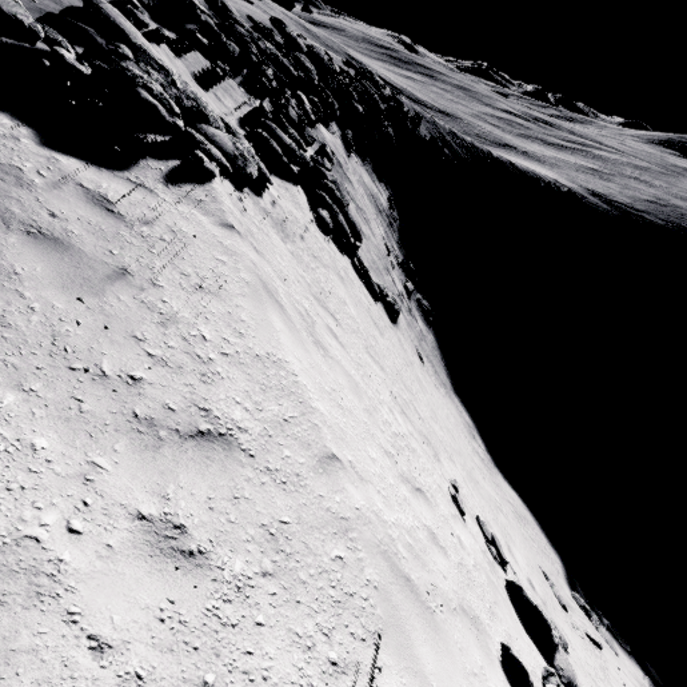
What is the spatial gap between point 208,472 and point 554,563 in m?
21.2

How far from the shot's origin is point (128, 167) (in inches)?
251

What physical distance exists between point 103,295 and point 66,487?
2.10 meters

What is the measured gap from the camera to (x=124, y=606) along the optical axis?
2.47 meters

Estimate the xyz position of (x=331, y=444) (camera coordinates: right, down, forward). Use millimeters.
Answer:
(-144, 1187, 4922)

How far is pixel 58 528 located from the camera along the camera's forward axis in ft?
8.36

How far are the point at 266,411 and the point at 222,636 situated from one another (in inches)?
86.9

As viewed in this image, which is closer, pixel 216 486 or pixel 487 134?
pixel 216 486

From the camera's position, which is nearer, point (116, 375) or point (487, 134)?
point (116, 375)

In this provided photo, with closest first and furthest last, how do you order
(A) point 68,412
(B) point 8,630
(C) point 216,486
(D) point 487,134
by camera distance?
(B) point 8,630, (A) point 68,412, (C) point 216,486, (D) point 487,134

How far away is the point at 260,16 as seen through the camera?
2706cm

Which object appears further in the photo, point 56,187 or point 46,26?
point 46,26

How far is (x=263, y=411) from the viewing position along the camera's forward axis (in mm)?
4553

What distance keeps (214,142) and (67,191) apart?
420 cm

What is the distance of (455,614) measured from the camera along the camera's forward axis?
5.29 m

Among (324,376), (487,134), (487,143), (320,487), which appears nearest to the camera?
(320,487)

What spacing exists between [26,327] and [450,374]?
21.9 m

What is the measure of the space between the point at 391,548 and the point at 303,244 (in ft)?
25.9

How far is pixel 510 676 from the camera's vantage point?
5.74 metres

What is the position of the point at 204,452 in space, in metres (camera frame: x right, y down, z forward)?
(-1.23, 0.97, 3.73)

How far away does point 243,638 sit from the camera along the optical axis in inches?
111

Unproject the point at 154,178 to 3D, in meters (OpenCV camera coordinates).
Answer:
(-2.90, -2.51, 6.57)

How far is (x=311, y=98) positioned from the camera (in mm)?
19738
